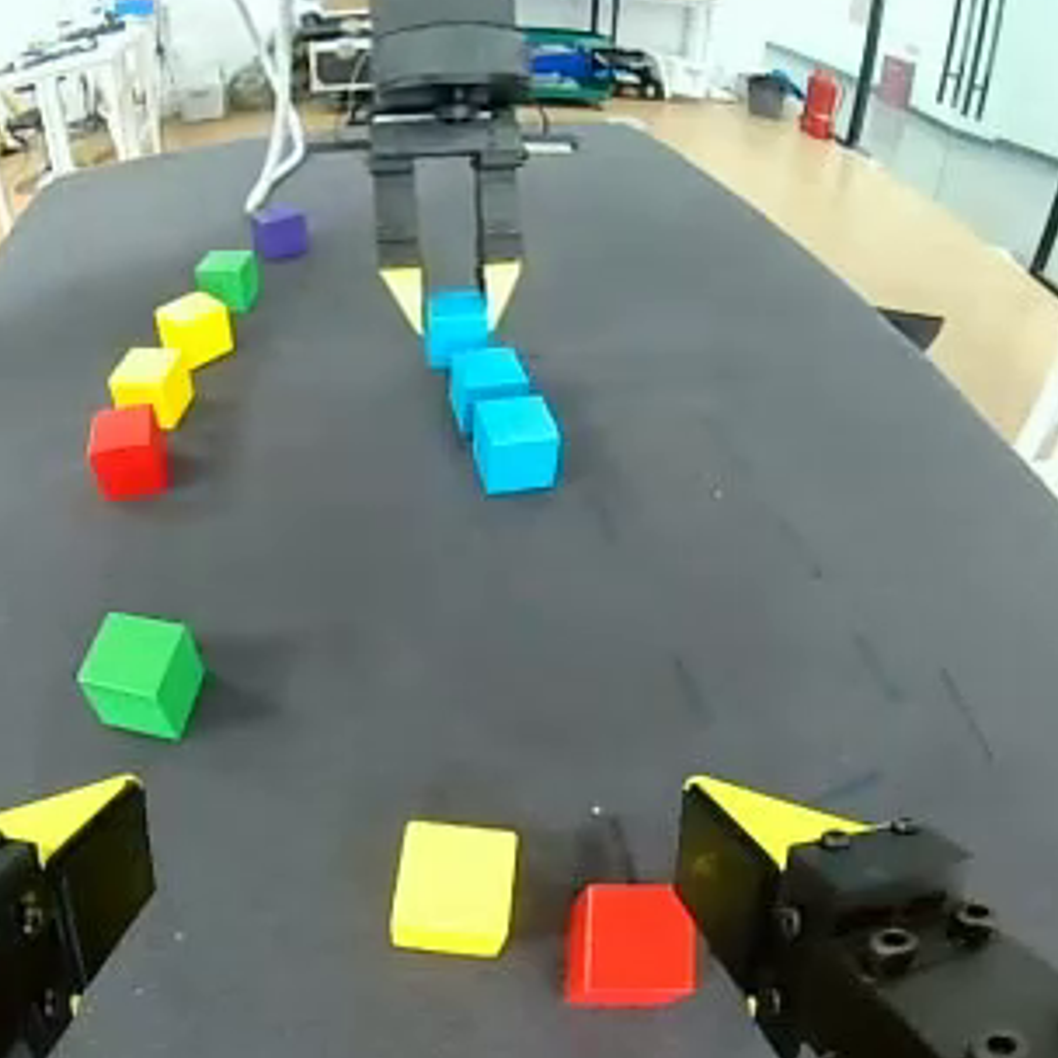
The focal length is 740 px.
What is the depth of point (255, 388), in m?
0.374
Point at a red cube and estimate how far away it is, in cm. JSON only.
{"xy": [631, 955], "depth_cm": 16.1}
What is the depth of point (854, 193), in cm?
290.2
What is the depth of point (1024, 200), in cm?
253.1
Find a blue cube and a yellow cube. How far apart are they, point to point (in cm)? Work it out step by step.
Blue cube: pixel (513, 433), depth: about 30.3 cm
Yellow cube: pixel (461, 871), depth: about 17.7 cm
Gap across the image: about 13.1 cm
Depth gap = 30.3 - 17.7 = 12.6 cm
Distance = sqrt(gap across the image^2 + depth gap^2) = sqrt(13.1^2 + 12.6^2) = 18.2 cm
